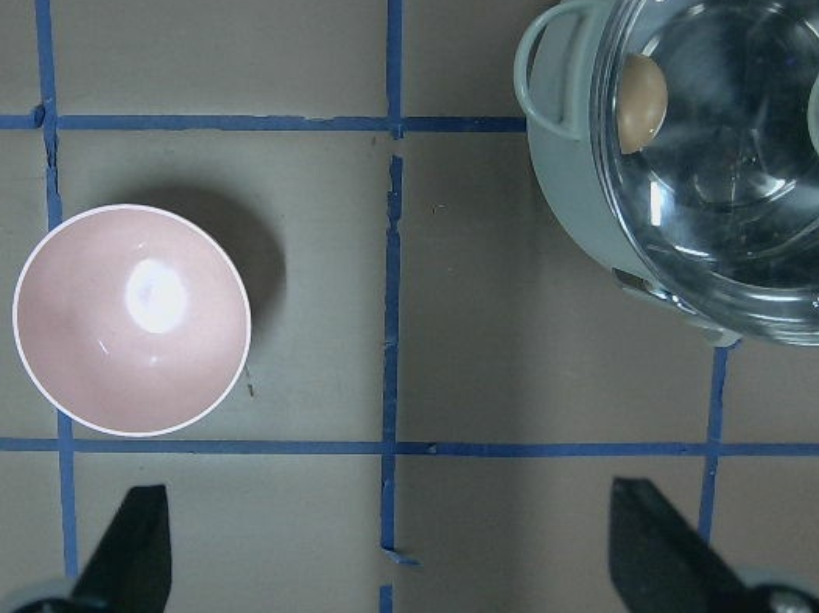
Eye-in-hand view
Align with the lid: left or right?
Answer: Right
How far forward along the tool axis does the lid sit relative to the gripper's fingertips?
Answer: Approximately 32.0 centimeters
